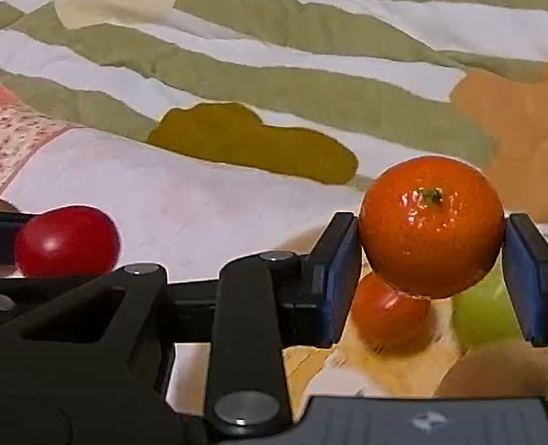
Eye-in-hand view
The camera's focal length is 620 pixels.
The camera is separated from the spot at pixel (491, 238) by 13.5 centimeters.
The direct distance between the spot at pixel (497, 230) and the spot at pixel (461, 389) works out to 10.3 centimeters.
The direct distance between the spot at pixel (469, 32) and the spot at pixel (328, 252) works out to 66.2 centimeters.
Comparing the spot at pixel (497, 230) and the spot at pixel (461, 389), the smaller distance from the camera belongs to the spot at pixel (497, 230).
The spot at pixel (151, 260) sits 35.9 centimeters from the camera.
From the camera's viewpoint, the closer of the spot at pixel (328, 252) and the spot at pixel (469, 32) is the spot at pixel (328, 252).
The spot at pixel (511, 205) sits 55.7 centimeters from the camera.
